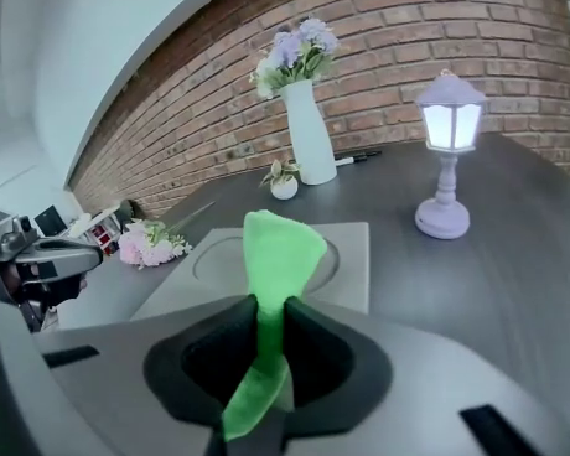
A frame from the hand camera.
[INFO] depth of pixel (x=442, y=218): 203 millimeters
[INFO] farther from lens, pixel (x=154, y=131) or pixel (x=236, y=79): Pixel (x=154, y=131)
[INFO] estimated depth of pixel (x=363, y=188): 362 millimeters
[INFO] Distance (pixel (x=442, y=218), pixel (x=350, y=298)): 175 millimeters
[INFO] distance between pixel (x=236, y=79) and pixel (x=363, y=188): 596 millimeters
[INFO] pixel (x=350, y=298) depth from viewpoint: 141 millimeters
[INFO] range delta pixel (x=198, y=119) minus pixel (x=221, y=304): 599 millimeters
